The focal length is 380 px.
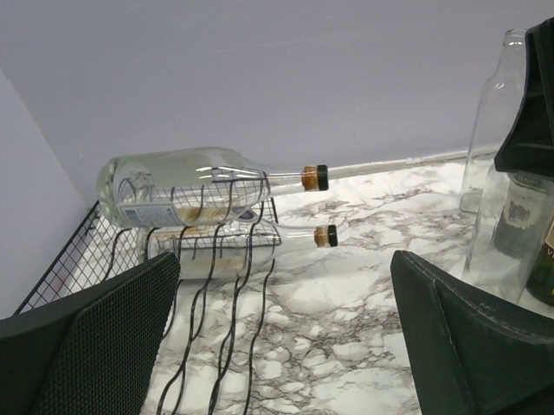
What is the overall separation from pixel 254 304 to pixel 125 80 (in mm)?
396

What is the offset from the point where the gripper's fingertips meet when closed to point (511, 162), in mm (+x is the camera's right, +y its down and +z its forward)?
(182, -56, 133)

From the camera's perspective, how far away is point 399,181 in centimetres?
65.1

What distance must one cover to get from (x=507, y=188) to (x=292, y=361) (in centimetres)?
28.6

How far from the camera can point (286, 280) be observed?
51.2 centimetres

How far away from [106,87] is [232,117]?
19.7 centimetres

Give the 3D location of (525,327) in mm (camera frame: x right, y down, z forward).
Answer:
(49, 24, 70)

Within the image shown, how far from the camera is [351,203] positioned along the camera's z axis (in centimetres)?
62.1

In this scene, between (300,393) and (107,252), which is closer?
(300,393)

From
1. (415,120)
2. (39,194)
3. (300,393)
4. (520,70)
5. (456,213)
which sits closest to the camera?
(300,393)

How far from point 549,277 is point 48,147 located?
0.756 meters

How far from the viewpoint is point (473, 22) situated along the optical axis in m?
0.558

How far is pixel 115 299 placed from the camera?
101mm

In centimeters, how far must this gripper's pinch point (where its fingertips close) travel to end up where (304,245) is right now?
40.9

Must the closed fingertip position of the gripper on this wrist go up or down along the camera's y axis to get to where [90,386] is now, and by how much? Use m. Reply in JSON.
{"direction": "down", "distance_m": 0.021}

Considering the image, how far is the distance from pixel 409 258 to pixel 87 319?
9.9 centimetres

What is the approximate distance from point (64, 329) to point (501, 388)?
0.088 metres

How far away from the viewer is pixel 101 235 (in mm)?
670

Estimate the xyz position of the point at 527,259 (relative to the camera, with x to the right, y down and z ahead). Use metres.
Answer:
(0.250, 0.052, 0.354)

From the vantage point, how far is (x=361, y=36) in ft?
1.856

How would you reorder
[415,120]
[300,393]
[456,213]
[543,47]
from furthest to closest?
[415,120], [456,213], [300,393], [543,47]

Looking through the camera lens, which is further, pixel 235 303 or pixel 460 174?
pixel 460 174

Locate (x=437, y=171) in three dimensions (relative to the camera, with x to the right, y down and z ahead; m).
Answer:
(0.290, -0.065, 0.656)

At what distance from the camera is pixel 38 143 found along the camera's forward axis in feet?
2.052

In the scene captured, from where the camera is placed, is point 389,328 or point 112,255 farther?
point 112,255

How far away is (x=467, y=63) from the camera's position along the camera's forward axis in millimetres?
599

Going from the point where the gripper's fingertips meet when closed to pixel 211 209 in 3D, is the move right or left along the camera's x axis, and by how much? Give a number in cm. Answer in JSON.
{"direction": "left", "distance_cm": 8.3}
